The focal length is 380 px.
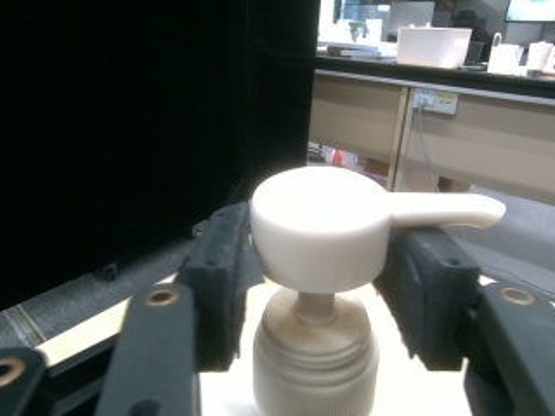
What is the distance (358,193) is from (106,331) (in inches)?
13.93

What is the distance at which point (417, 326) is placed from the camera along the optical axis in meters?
0.078

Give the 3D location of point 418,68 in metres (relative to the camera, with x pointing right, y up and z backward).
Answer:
(0.376, 0.372, -0.997)

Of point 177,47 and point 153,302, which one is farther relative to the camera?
point 177,47

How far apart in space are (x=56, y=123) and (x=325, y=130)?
1186 millimetres

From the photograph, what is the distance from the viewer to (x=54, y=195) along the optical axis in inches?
42.02

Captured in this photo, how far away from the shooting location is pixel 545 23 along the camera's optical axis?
10.924 feet

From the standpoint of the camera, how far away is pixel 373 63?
1065mm

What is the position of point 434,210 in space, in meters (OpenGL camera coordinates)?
(0.037, -0.001, -0.087)

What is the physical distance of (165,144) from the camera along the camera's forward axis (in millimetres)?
1258

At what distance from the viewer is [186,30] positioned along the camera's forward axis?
3.795ft

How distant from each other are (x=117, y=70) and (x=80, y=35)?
122 millimetres

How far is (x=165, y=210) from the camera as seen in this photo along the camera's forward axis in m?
1.357

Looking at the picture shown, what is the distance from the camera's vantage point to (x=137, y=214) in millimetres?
1279

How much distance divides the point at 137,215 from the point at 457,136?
121.4 cm

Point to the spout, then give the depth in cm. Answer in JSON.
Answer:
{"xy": [448, 208], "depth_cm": 8.8}

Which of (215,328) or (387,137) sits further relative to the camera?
(387,137)

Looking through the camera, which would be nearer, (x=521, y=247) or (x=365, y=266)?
(x=365, y=266)
